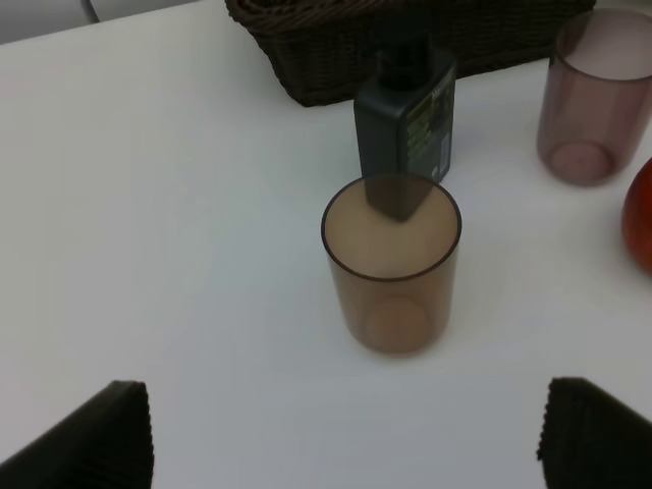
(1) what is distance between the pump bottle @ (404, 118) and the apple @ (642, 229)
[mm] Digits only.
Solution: 152
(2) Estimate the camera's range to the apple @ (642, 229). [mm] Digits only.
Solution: 363
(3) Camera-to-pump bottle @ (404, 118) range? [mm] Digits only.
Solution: 362
